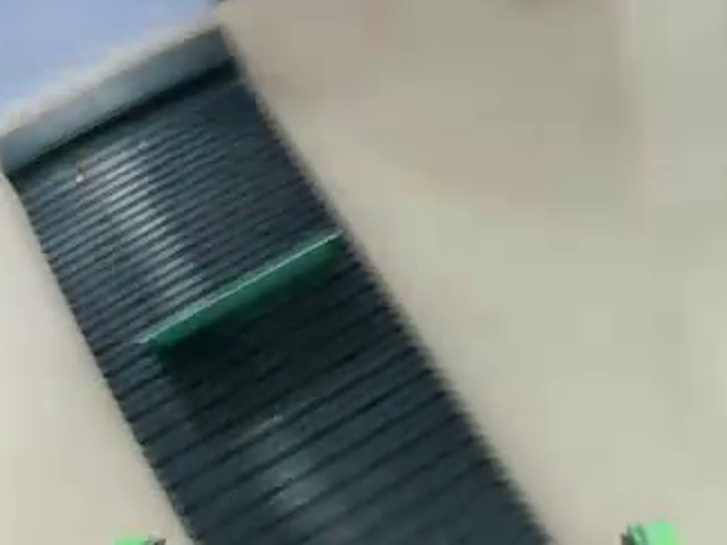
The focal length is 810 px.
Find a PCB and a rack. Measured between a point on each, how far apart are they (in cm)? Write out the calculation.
PCB: at (243, 292), depth ≈ 46.2 cm
Rack: at (299, 440), depth ≈ 46.2 cm
Difference in the image plane ≈ 9.1 cm
Depth difference = 46.2 − 46.2 = 0.0 cm
Total distance = √(difference in the image plane² + depth difference²) = √(9.1² + 0.0²) = 9.1 cm
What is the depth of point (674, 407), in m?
0.505
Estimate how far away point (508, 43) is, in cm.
58.5
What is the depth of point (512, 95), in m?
0.570
